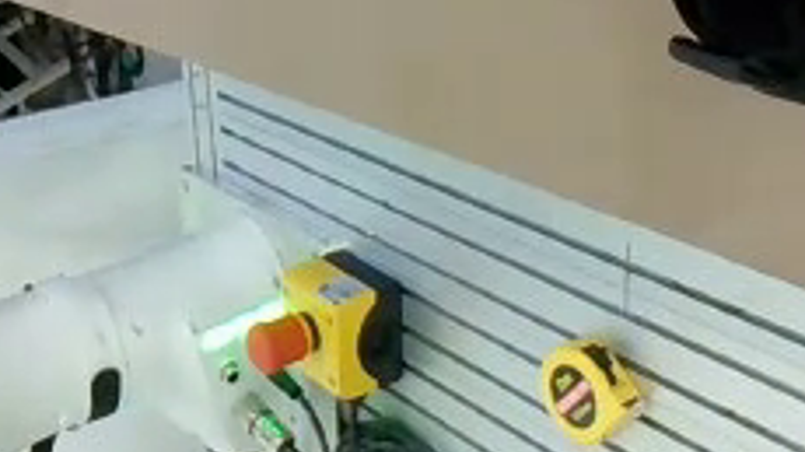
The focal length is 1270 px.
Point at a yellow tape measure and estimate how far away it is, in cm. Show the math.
Location: (593, 394)
Edge pixels: (551, 355), (620, 425)
Span in the image = sqrt((620 - 551)^2 + (425 - 355)^2) = 98 px
Physical span ≈ 5.9 cm
Distance from the camera = focal length * physical span / span in the image = 1270 * 5.9 / 98 = 76.5 cm
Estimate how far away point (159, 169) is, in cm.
220.8
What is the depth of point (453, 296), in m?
0.838
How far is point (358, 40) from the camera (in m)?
0.604
